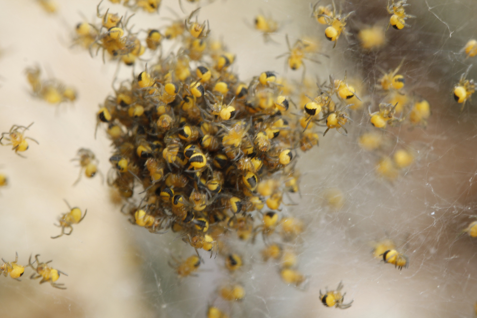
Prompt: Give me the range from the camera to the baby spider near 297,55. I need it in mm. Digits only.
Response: 38

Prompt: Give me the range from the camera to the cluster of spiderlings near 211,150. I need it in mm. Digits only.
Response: 34

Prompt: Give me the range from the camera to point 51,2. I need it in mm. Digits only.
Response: 39

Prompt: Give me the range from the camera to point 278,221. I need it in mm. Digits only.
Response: 37

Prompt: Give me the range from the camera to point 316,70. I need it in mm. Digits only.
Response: 38

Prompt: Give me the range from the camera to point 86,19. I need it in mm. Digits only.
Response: 39

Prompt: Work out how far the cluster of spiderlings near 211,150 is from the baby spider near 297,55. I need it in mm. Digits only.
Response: 11

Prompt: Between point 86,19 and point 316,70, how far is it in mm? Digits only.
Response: 19

